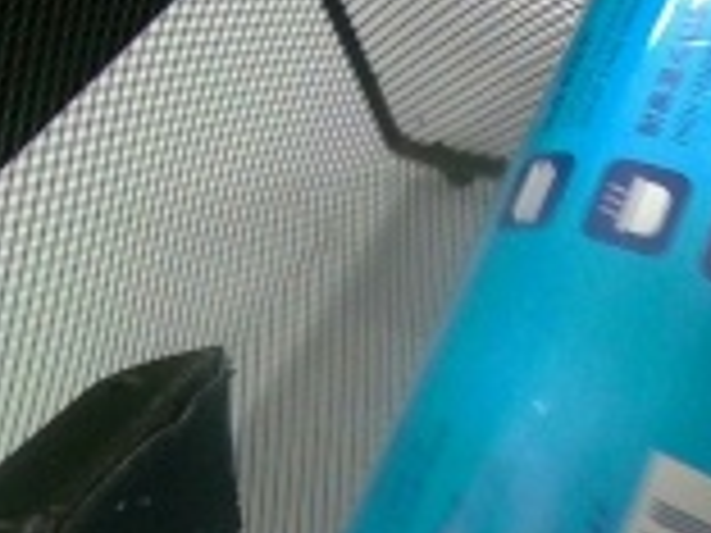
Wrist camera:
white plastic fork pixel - no white plastic fork in this image
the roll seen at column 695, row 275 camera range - 122 mm
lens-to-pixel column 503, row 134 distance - 303 mm
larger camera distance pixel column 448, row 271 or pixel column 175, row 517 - pixel column 448, row 271
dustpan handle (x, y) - no dustpan handle visible
